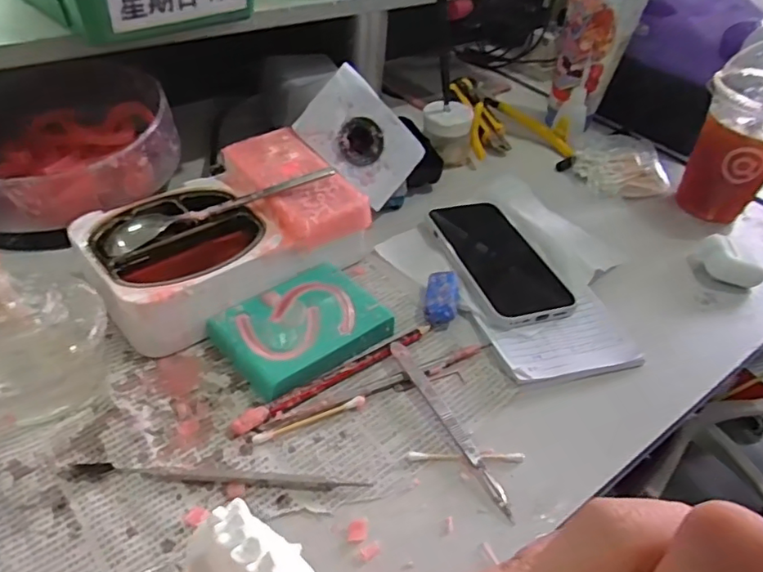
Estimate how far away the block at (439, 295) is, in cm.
42.0
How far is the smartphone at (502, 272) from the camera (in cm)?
46.1
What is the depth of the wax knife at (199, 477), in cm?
31.2
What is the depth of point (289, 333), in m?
0.378
